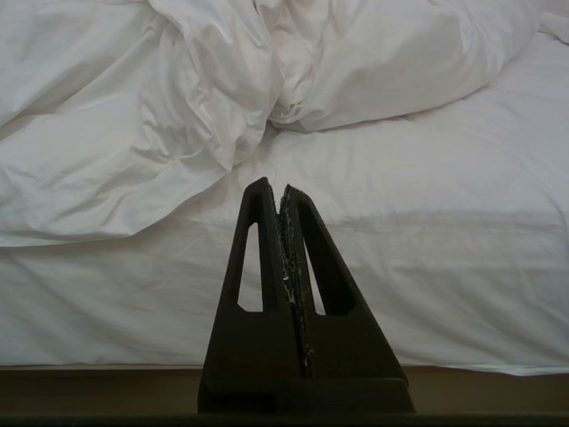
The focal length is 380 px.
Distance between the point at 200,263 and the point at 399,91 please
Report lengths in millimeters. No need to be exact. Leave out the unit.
296
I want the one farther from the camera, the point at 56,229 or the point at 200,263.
point at 200,263
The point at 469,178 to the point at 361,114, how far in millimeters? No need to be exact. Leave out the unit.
132
